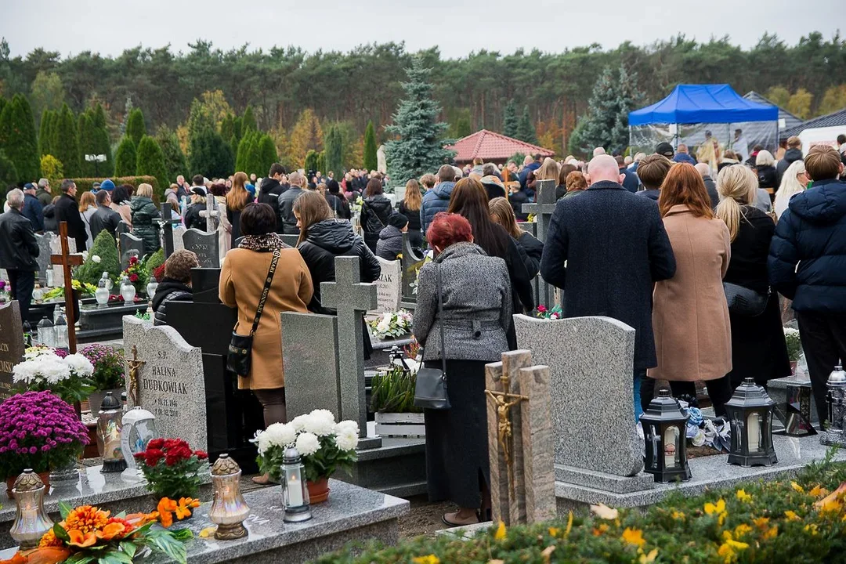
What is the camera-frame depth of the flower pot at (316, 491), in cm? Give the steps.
Edges: (318, 479), (318, 503)
Actual size across the line of sight ~ 12.6 cm
Apparent size = 503 - 479 = 24 px
Focal length ~ 1010 px
Depth = focal length * actual size / apparent size = 1010 * 12.6 / 24 = 530.2 cm
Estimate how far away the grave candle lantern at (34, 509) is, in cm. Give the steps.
Edges: (30, 468), (29, 550)
Actual size across the line of sight ~ 38.0 cm
Apparent size = sqrt((30 - 29)**2 + (550 - 468)**2) = 82 px
Depth = focal length * actual size / apparent size = 1010 * 38.0 / 82 = 468.0 cm
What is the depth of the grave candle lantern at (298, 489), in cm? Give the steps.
Edges: (292, 446), (297, 522)
Actual size across the line of sight ~ 37.3 cm
Apparent size = sqrt((297 - 292)**2 + (522 - 446)**2) = 76 px
Depth = focal length * actual size / apparent size = 1010 * 37.3 / 76 = 495.7 cm
